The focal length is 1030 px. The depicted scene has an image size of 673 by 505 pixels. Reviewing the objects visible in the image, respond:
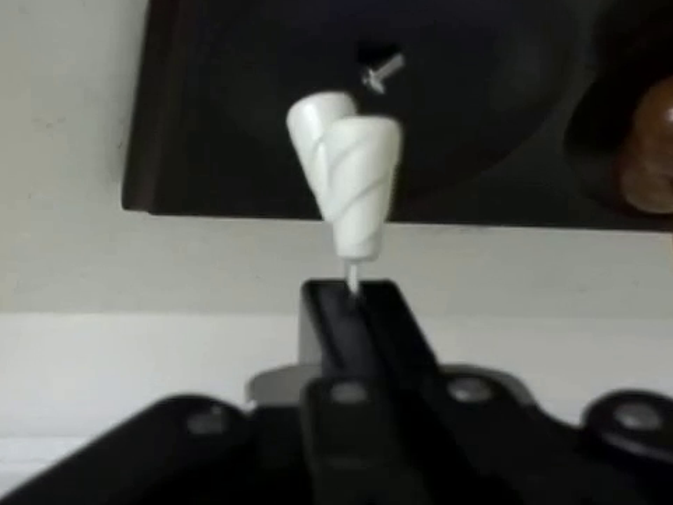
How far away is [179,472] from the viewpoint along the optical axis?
0.109 meters

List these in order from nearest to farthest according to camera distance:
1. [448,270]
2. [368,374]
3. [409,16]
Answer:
1. [368,374]
2. [409,16]
3. [448,270]

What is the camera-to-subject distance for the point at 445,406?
12.9cm

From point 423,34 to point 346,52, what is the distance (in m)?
0.018

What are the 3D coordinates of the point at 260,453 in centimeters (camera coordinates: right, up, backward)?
(-0.9, -2.4, -12.4)

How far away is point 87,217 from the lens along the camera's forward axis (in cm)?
28.8

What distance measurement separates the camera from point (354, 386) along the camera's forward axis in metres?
0.130

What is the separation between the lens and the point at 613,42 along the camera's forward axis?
24.9 centimetres

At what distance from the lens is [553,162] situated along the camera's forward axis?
0.281 metres

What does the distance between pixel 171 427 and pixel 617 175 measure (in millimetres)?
193

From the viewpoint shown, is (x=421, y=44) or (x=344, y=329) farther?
(x=421, y=44)

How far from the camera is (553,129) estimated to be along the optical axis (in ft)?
0.886

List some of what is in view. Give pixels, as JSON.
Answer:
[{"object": "thin cord", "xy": [353, 274]}]

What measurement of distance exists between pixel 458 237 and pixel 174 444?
216 millimetres

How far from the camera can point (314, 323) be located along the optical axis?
156 millimetres

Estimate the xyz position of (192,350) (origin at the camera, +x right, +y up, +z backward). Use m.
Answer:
(-0.047, -0.032, -0.333)

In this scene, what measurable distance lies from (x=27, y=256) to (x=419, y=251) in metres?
0.120

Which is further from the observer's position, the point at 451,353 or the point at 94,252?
the point at 451,353
